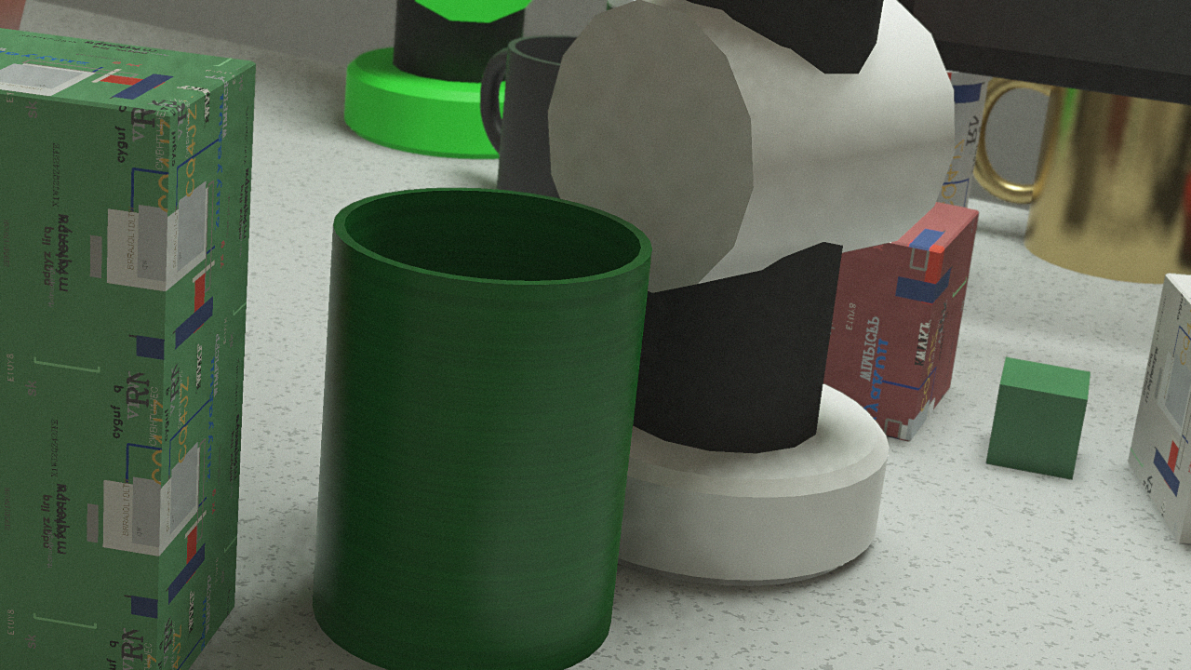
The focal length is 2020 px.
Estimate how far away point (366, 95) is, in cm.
103.5
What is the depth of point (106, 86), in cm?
46.8
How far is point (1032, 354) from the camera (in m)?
0.829
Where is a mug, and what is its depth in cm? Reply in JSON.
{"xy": [476, 427], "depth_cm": 50.9}
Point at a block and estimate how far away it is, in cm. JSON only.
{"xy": [1038, 418], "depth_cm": 70.2}
